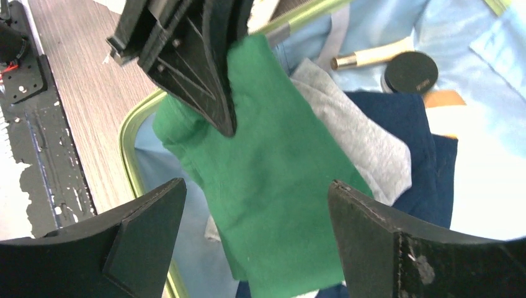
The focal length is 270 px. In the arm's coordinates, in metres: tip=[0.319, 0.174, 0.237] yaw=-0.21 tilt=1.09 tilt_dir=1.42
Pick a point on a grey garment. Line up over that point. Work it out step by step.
Grey garment: pixel (377, 152)
Spot straight below the gripper: (266, 193)
Gap right in the image: about 0.119 m
Gap up in the image: about 0.050 m
Image right, in the arm's axes = (cos(yaw), sin(yaw)) = (cos(-0.21), sin(-0.21)) = (0.978, -0.208)
Image up, in the arm's axes = (-sin(yaw), cos(yaw)) = (0.208, 0.978)
Move = gap right * image right + gap up * image up = 0.119 * (0.978, -0.208) + 0.050 * (0.208, 0.978) = (0.127, 0.024) m
Target = tip + move = (0.319, 0.174) + (0.127, 0.024) = (0.446, 0.198) m
Distance to move = sqrt(0.127^2 + 0.024^2) = 0.129 m
Already lined up (within 0.02 m)? 0.129 >= 0.02, so no
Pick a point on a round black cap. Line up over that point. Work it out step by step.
Round black cap: pixel (411, 71)
Spot straight below the gripper: (266, 193)
Gap right in the image: about 0.179 m
Gap up in the image: about 0.160 m
Image right, in the arm's axes = (cos(yaw), sin(yaw)) = (cos(-0.21), sin(-0.21)) = (0.978, -0.208)
Image up, in the arm's axes = (-sin(yaw), cos(yaw)) = (0.208, 0.978)
Move = gap right * image right + gap up * image up = 0.179 * (0.978, -0.208) + 0.160 * (0.208, 0.978) = (0.208, 0.119) m
Target = tip + move = (0.319, 0.174) + (0.208, 0.119) = (0.527, 0.293) m
Distance to move = sqrt(0.208^2 + 0.119^2) = 0.240 m
Already lined up (within 0.02 m)? 0.240 >= 0.02, so no
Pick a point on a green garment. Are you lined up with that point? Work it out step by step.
Green garment: pixel (263, 172)
Spot straight below the gripper: (266, 193)
Gap right in the image: about -0.001 m
Gap up in the image: about 0.016 m
Image right, in the arm's axes = (cos(yaw), sin(yaw)) = (cos(-0.21), sin(-0.21)) = (0.978, -0.208)
Image up, in the arm's axes = (-sin(yaw), cos(yaw)) = (0.208, 0.978)
Move = gap right * image right + gap up * image up = -0.001 * (0.978, -0.208) + 0.016 * (0.208, 0.978) = (0.002, 0.016) m
Target = tip + move = (0.319, 0.174) + (0.002, 0.016) = (0.321, 0.190) m
Distance to move = sqrt(0.002^2 + 0.016^2) = 0.016 m
Lined up (within 0.02 m)? 0.016 < 0.02, so yes
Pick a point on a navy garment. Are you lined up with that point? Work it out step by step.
Navy garment: pixel (395, 110)
Spot straight below the gripper: (266, 193)
Gap right in the image: about 0.144 m
Gap up in the image: about 0.100 m
Image right, in the arm's axes = (cos(yaw), sin(yaw)) = (cos(-0.21), sin(-0.21)) = (0.978, -0.208)
Image up, in the arm's axes = (-sin(yaw), cos(yaw)) = (0.208, 0.978)
Move = gap right * image right + gap up * image up = 0.144 * (0.978, -0.208) + 0.100 * (0.208, 0.978) = (0.162, 0.068) m
Target = tip + move = (0.319, 0.174) + (0.162, 0.068) = (0.481, 0.242) m
Distance to move = sqrt(0.162^2 + 0.068^2) = 0.176 m
Lined up (within 0.02 m)? 0.176 >= 0.02, so no
